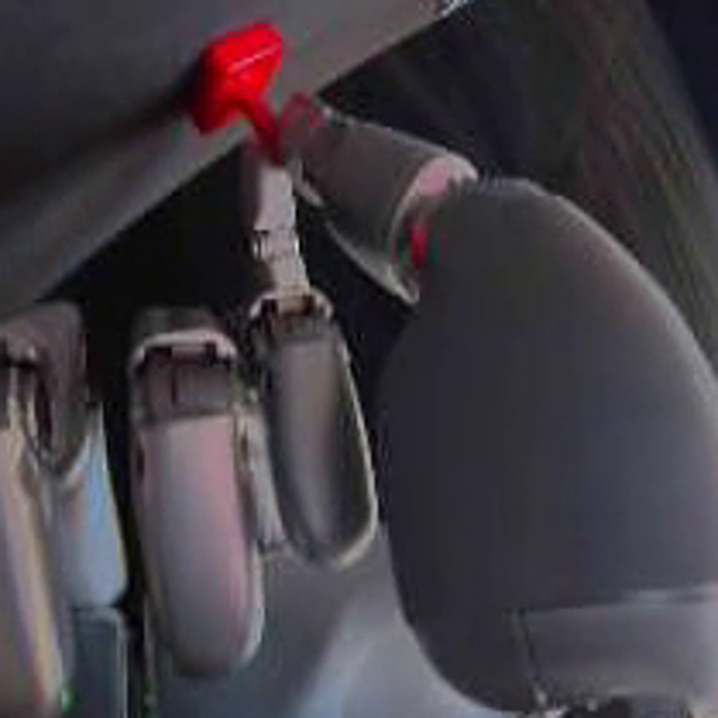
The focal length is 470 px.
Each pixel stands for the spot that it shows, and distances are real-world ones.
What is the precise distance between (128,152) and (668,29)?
277.1 centimetres

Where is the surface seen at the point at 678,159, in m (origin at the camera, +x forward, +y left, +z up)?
(1.567, -1.340, 0.623)

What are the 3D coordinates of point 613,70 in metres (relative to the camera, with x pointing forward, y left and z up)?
(1.348, -0.911, 0.797)

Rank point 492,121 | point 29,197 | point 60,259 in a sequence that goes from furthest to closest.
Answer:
point 492,121, point 60,259, point 29,197

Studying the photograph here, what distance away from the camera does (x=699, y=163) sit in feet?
5.725

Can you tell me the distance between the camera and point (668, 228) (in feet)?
4.471

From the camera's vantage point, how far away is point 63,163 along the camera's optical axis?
92 millimetres

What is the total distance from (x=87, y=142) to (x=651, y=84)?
2.124 meters

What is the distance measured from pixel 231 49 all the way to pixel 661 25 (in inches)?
108.22

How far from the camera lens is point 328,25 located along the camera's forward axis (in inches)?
6.14

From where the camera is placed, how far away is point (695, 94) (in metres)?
1.919

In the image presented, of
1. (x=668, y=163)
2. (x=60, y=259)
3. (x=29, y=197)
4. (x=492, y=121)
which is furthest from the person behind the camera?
(x=668, y=163)

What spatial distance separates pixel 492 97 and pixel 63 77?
1026 millimetres

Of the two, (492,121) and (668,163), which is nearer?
(492,121)

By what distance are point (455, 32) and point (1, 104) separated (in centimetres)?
104.4

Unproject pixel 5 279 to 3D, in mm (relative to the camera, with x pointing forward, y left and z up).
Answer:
(115, 107, 15)

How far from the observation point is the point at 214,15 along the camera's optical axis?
91mm

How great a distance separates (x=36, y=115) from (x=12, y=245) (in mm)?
47

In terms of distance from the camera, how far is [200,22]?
9.0 cm

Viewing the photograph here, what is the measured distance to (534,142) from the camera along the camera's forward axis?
0.985 m

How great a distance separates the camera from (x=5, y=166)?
0.074 m

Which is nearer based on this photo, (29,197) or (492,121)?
(29,197)
